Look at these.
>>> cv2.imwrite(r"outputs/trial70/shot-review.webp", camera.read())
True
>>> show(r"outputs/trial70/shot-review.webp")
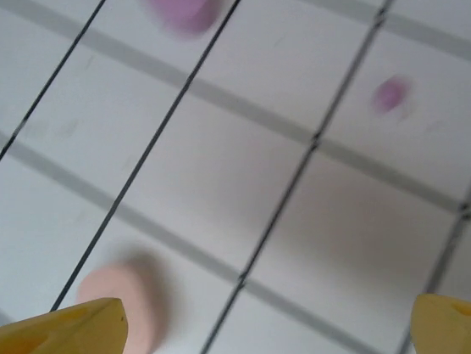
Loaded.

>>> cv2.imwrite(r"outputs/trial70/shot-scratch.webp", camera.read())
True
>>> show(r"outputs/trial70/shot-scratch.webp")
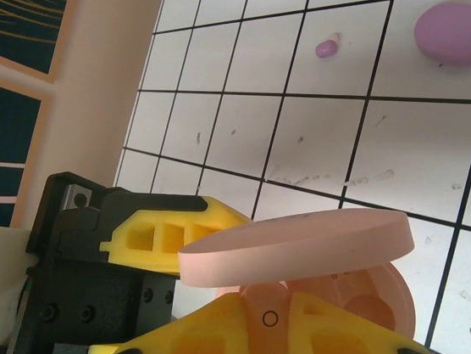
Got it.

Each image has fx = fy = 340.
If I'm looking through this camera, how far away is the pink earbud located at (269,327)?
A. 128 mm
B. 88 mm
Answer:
B
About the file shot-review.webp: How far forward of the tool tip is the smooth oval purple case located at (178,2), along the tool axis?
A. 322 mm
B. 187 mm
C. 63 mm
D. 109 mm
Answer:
B
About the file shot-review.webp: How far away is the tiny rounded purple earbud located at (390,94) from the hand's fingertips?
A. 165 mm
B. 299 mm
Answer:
A
